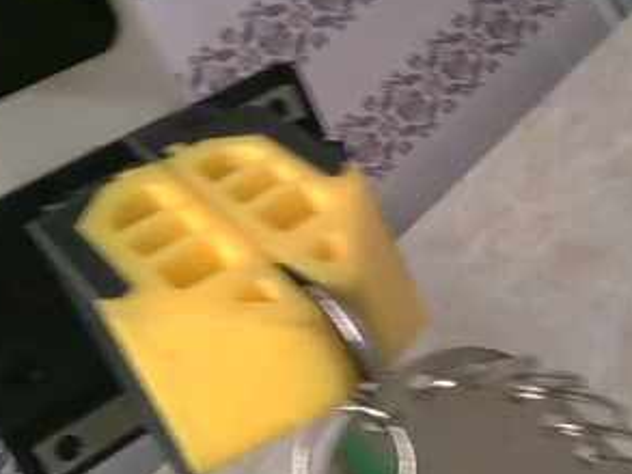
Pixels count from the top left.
[request] Compare the spot at [486, 347] with the spot at [341, 270]: which one is closer to the camera?
[reply] The spot at [341, 270].
[request] Compare the spot at [585, 197] with the spot at [44, 158]: which one is closer to the camera?
[reply] The spot at [44, 158].
[request] Compare the spot at [290, 188] with the spot at [203, 50]: which one is closer to the camera?
[reply] The spot at [290, 188].
